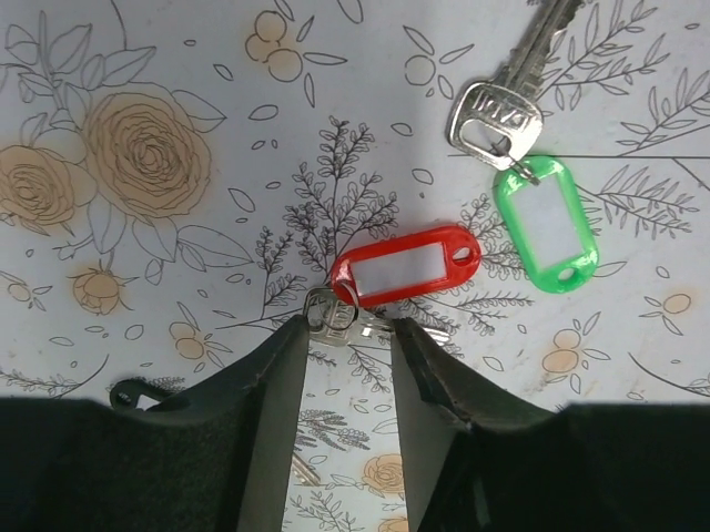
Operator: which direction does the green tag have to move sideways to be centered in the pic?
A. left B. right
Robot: A. left
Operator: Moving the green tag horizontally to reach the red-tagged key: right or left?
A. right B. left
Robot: B. left
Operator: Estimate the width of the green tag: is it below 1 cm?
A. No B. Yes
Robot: A. No
